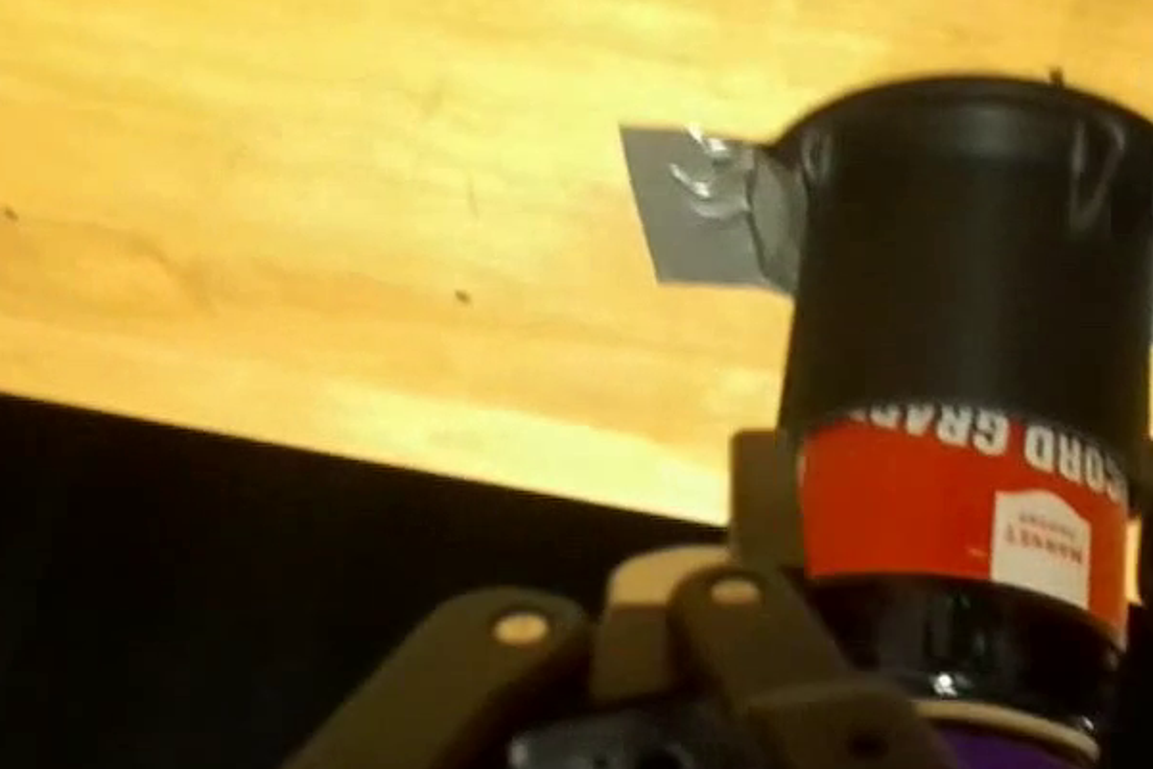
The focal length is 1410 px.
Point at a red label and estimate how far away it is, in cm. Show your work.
Location: (946, 488)
Edge pixels: (955, 576), (986, 410)
Span in pixels = sqrt((986 - 955)^2 + (576 - 410)^2) = 169 px
True span: about 3.3 cm
Distance from the camera = focal length * true span / span in pixels = 1410 * 3.3 / 169 = 27.5 cm
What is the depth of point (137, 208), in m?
0.40
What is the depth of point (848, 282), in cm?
28.9
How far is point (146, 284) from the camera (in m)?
0.44
